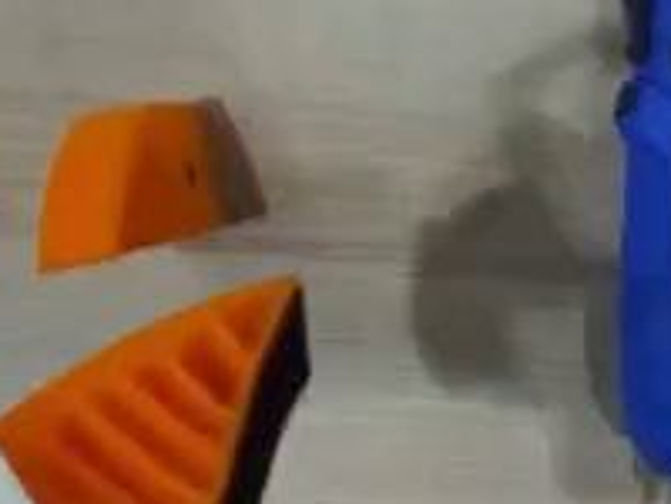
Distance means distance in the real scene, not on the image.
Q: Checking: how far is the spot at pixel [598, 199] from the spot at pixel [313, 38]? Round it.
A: About 10 centimeters apart.
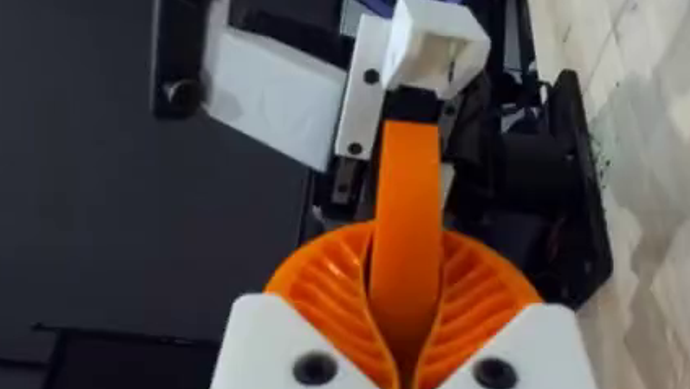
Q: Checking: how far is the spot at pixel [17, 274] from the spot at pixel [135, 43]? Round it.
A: About 114 centimeters apart.
